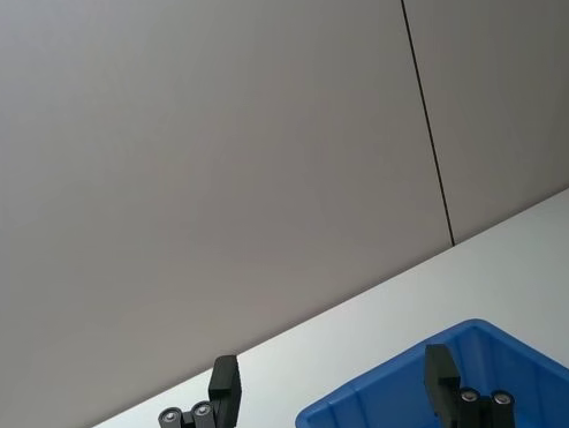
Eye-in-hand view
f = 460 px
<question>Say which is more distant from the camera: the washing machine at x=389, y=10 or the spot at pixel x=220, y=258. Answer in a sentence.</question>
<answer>I can't find the washing machine in this picture.</answer>
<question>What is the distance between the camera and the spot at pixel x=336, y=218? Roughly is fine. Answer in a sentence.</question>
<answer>The camera sees the spot at pixel x=336, y=218 at a depth of 0.61 meters.</answer>
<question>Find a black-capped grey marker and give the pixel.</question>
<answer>I don't see any black-capped grey marker in this image.</answer>
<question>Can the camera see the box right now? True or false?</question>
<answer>true</answer>
